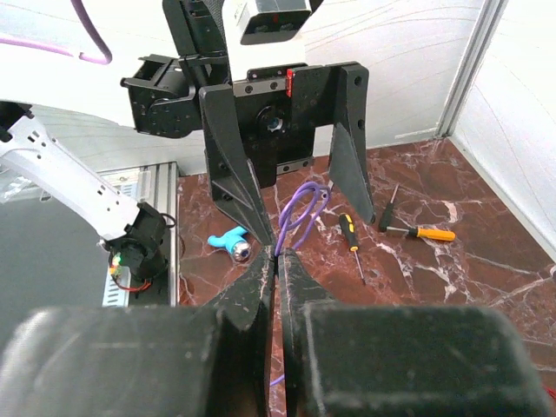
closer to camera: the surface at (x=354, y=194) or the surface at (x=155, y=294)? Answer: the surface at (x=354, y=194)
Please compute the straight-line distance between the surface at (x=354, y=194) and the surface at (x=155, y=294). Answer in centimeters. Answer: 45.5 centimeters
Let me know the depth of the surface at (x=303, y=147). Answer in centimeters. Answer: 30.8 centimeters
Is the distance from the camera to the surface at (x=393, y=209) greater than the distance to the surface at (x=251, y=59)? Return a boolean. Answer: true
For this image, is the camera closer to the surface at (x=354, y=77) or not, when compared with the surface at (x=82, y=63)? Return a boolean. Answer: true
